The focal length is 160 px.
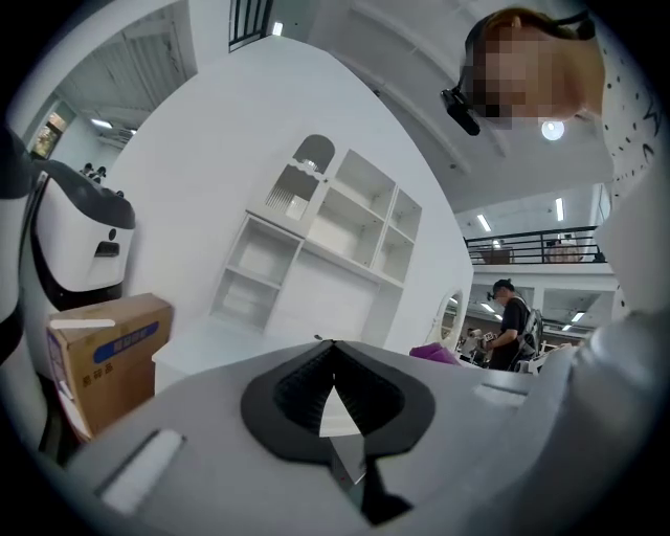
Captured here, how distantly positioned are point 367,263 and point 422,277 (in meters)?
0.806

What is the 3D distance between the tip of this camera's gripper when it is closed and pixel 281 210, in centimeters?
67.5

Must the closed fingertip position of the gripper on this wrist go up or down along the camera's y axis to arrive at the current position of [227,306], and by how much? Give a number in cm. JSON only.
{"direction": "down", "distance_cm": 18.4}

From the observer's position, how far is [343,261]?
0.858 metres

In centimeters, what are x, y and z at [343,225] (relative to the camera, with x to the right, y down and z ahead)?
(6.5, -26.2, 105.9)

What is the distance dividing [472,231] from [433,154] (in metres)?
2.972

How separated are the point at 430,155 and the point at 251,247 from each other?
545.5 centimetres

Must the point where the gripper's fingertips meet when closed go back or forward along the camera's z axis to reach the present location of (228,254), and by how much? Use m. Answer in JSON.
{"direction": "forward", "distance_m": 0.477}

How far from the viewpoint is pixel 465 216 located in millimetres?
4428

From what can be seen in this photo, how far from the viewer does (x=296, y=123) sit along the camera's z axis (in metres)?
0.940

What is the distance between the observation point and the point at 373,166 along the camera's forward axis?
89.4 centimetres

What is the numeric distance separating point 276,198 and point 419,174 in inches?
60.38

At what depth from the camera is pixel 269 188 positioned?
2.102 ft

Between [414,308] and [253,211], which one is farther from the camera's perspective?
[414,308]

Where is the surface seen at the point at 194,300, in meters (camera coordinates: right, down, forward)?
(-0.794, 0.212, 0.709)

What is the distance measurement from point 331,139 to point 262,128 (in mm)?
555

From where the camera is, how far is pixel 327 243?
3.320ft

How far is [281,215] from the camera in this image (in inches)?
26.02

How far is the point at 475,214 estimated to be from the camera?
409.3cm

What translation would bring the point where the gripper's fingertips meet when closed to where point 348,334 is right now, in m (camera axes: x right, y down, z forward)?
(0.090, 0.451, 0.953)

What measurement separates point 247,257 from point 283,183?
1.460 feet

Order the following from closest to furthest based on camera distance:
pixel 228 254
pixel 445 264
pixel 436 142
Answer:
pixel 228 254 < pixel 445 264 < pixel 436 142

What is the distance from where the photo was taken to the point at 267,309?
856mm

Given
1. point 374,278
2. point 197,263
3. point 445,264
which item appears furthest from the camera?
point 445,264

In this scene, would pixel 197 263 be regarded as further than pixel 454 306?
No

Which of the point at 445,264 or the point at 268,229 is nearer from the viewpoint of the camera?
the point at 268,229

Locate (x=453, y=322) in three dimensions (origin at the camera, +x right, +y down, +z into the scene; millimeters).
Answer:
(1570, 781, 1713)
